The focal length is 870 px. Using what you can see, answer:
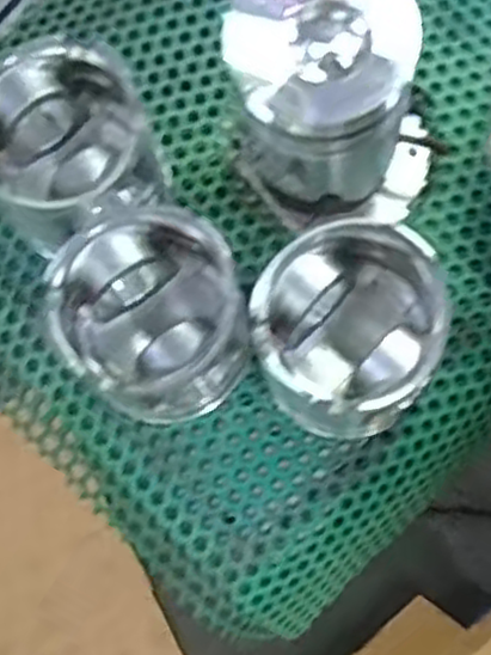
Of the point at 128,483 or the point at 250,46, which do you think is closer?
the point at 250,46

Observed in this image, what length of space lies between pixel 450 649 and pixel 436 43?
76.2 cm

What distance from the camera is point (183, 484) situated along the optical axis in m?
0.480

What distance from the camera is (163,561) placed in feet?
1.532

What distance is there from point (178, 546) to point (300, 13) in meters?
0.279

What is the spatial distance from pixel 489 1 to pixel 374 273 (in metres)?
0.207

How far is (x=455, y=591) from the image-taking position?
3.938 ft

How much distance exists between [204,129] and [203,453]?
0.640ft

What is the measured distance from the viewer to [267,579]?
47.4 cm

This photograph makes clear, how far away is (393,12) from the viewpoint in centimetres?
44.3

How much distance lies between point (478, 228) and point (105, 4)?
0.270 metres

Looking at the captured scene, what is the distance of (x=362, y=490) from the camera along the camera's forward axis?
48.2 cm

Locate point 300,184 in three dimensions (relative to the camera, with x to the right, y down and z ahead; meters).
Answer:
(0.031, -0.077, 0.487)

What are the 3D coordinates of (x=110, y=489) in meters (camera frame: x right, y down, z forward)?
(-0.076, 0.092, 0.488)

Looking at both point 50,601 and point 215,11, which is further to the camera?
point 50,601

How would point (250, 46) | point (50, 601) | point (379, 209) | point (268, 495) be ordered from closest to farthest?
1. point (250, 46)
2. point (268, 495)
3. point (379, 209)
4. point (50, 601)

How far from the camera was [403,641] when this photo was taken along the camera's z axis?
1046 mm

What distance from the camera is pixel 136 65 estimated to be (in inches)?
21.95

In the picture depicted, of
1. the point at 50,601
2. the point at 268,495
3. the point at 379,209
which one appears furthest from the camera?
the point at 50,601

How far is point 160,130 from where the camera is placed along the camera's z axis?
21.31 inches

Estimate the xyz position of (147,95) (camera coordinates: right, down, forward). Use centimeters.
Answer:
(-5.8, -13.8, 54.9)

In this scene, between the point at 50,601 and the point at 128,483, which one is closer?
the point at 128,483

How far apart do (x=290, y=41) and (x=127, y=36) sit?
6.46 inches
